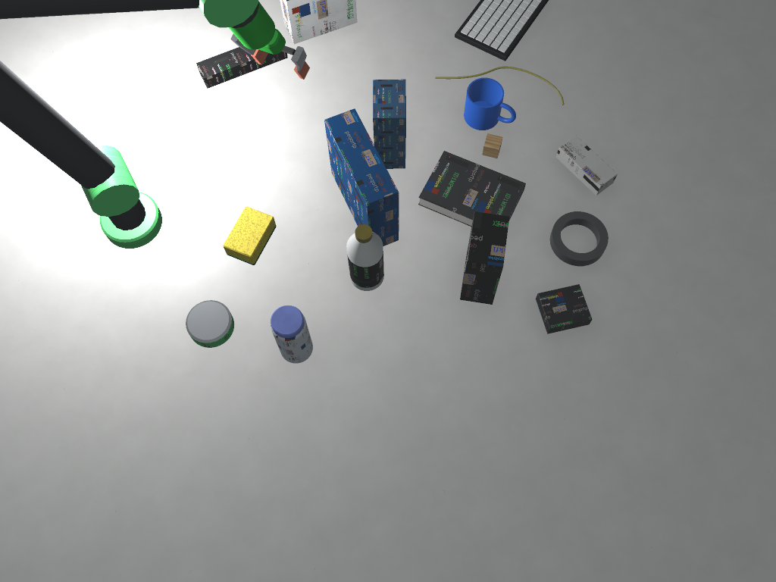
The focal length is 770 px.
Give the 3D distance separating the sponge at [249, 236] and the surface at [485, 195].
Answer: 0.47 meters
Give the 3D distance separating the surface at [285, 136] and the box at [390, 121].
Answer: 0.29 meters
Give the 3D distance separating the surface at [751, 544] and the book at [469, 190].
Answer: 0.81 meters
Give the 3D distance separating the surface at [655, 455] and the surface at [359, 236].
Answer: 0.64 meters
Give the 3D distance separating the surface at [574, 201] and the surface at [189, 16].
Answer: 0.97 meters
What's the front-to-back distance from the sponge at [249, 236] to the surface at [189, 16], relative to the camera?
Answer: 0.28 meters
